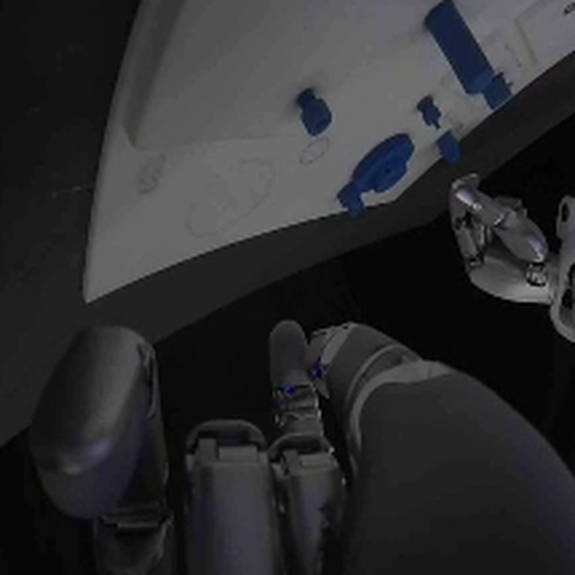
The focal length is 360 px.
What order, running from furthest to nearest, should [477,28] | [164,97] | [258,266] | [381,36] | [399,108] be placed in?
[258,266] > [399,108] > [477,28] > [381,36] > [164,97]

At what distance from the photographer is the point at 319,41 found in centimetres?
14.2

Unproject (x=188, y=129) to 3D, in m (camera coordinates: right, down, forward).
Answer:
(-0.040, -0.051, 0.144)

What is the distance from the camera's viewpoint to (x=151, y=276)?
266 millimetres

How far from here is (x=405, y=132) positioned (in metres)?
0.30

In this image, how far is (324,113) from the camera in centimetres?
16.5

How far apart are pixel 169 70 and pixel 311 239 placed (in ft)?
1.08

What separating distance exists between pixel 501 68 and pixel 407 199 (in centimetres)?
29.1

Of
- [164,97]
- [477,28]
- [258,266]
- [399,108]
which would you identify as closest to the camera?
[164,97]

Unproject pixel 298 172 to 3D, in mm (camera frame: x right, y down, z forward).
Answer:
(6, -68, 267)

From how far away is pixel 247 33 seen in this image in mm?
121

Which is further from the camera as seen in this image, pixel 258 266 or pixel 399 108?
pixel 258 266

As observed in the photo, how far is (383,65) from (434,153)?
9.67 inches

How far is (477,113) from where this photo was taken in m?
0.34

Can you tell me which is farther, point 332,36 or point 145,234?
point 145,234

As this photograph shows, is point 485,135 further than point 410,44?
Yes

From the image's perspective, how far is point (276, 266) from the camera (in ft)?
1.45

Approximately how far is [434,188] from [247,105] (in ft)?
1.60

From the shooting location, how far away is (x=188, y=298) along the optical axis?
13.55 inches

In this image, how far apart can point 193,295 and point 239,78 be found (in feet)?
0.77

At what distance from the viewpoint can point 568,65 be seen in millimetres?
325

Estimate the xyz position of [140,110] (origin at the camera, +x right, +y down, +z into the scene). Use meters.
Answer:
(-0.055, -0.053, 0.128)

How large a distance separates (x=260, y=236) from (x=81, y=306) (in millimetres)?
164
